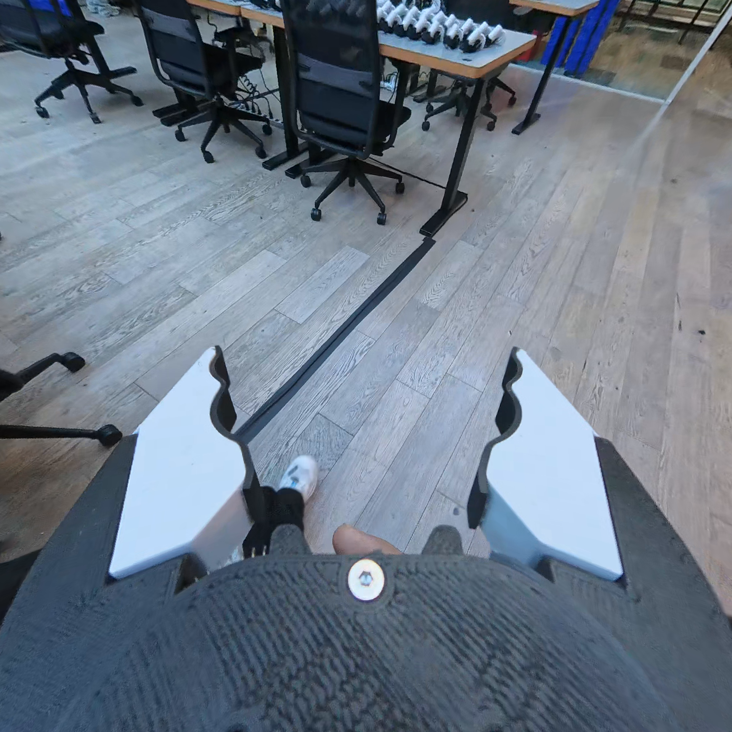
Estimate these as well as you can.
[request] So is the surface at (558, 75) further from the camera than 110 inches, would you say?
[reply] Yes
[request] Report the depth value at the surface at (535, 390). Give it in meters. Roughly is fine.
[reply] 0.10 meters
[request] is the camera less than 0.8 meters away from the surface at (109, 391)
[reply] No
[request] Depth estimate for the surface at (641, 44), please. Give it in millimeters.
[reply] 4863 millimeters
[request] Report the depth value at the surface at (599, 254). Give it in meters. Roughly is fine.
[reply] 1.84 meters
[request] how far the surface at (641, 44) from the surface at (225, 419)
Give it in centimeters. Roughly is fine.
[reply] 826 centimeters
